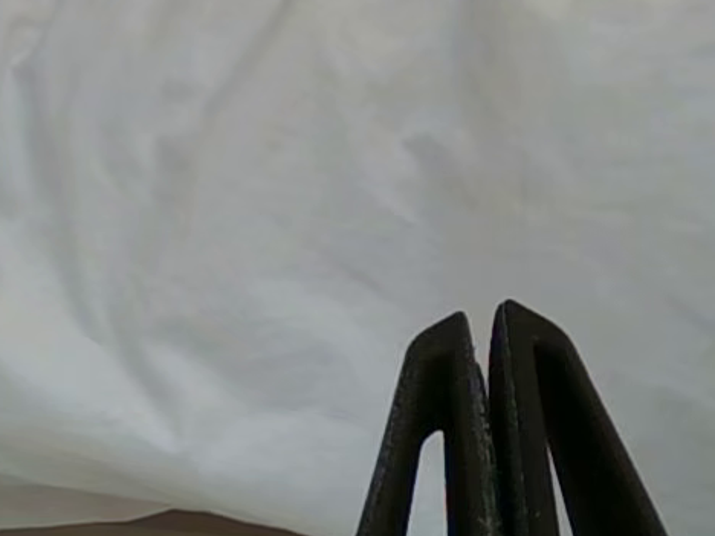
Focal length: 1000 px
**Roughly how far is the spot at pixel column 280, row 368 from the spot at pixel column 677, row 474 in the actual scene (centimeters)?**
about 15.8 centimeters

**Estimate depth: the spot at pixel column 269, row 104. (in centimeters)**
about 38.4 centimeters

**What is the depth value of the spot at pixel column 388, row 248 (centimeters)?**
about 38.5 centimeters

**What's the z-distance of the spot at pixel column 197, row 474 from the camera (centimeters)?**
about 37.8 centimeters

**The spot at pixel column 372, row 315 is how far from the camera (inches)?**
about 15.2 inches

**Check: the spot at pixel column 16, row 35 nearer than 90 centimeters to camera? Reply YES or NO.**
YES

